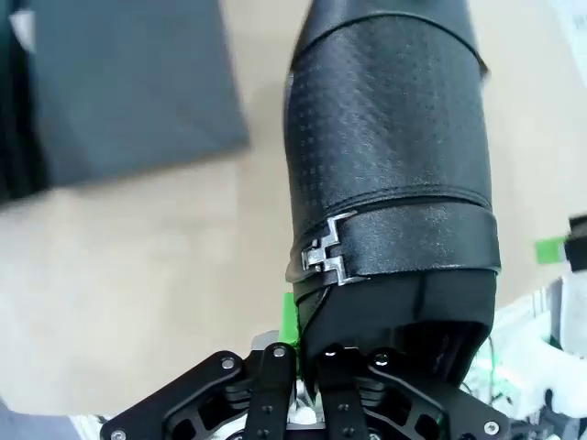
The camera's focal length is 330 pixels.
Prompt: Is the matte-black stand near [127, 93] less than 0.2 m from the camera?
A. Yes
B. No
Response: B

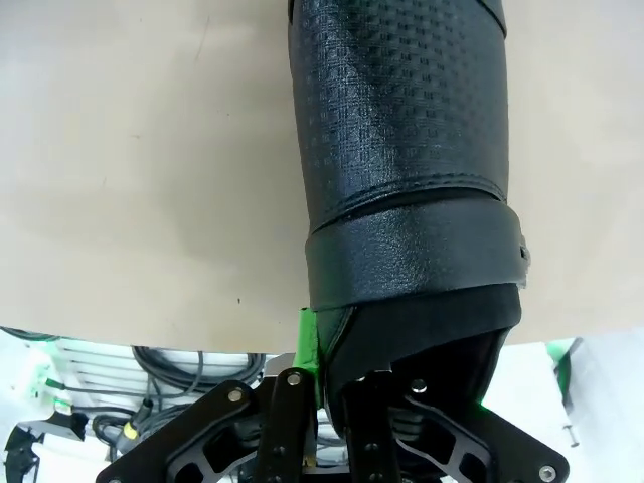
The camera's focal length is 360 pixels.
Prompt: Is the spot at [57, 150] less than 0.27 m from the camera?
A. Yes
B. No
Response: A

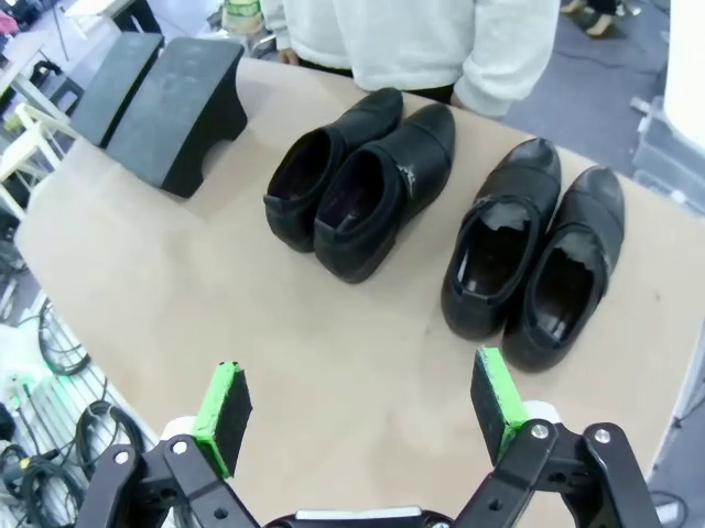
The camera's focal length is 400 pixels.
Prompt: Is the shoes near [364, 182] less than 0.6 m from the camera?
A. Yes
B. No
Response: A

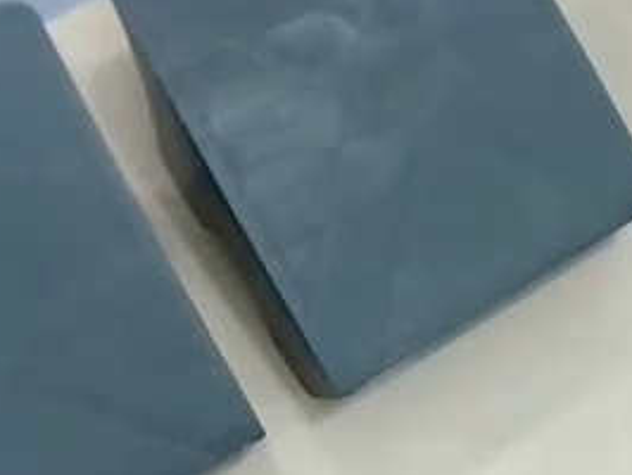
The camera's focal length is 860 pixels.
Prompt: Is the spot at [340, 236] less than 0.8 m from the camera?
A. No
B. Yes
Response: B

